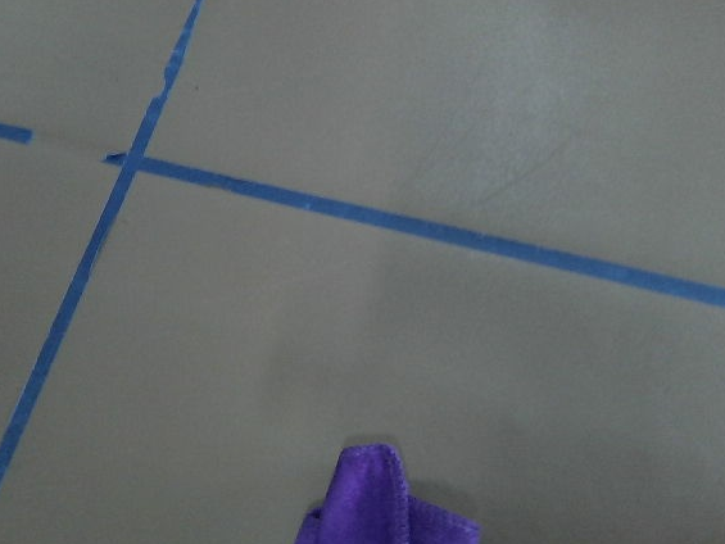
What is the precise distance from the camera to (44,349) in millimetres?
321

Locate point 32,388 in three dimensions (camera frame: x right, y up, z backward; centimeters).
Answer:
(-17.9, -6.3, -31.5)

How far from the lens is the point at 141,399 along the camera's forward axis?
30.8 cm

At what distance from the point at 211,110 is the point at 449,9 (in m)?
0.158

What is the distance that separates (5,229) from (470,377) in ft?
0.922

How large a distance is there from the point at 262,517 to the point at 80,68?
29.7 centimetres

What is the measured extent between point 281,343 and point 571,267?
0.512 ft

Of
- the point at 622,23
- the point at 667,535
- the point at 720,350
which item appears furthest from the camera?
the point at 622,23

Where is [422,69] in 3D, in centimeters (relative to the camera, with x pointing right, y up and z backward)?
(3.6, 12.0, -35.5)

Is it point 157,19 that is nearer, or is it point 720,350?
point 720,350

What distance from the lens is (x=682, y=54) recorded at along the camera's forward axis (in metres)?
0.343

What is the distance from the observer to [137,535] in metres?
0.288

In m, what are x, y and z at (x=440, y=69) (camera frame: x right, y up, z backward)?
(0.046, 0.119, -0.353)

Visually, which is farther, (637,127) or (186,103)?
(186,103)

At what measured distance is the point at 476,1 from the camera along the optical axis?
366 millimetres

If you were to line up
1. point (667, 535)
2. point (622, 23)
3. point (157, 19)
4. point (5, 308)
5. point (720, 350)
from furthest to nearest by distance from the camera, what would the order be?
point (157, 19), point (622, 23), point (5, 308), point (720, 350), point (667, 535)

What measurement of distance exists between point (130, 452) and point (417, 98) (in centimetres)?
25.1

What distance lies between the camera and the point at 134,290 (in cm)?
32.7

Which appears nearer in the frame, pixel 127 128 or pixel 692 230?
pixel 692 230

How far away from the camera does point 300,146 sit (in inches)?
13.63

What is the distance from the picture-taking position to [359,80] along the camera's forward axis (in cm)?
35.6

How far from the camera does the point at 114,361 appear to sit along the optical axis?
1.036 feet

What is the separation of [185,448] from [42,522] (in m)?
0.080
